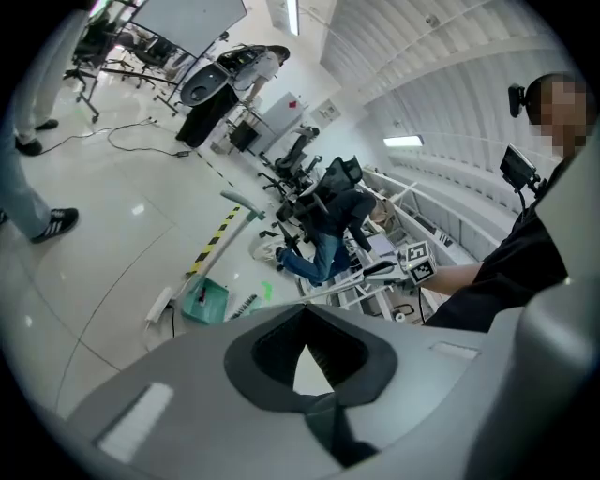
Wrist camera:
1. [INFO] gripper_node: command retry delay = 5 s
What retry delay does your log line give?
The log line gives a retry delay of 5 s.
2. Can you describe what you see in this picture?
A tilted fisheye view of a bright workshop or office with a white floor, office chairs, several people, a green dustpan on the floor and a person in black at the right, with a grey gripper body in the foreground.
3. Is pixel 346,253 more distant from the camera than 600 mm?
Yep.
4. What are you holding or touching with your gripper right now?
Nothing that I can see
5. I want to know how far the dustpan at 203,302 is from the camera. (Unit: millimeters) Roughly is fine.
642
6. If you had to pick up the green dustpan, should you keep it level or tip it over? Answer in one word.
Level
